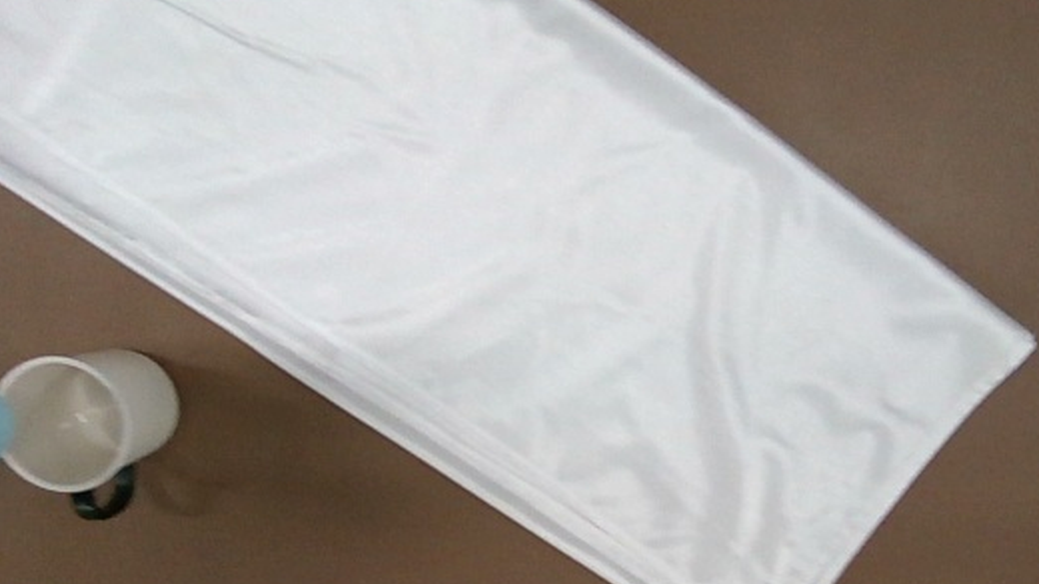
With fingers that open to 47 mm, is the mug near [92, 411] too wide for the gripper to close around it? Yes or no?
yes
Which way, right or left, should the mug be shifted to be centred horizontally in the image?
right
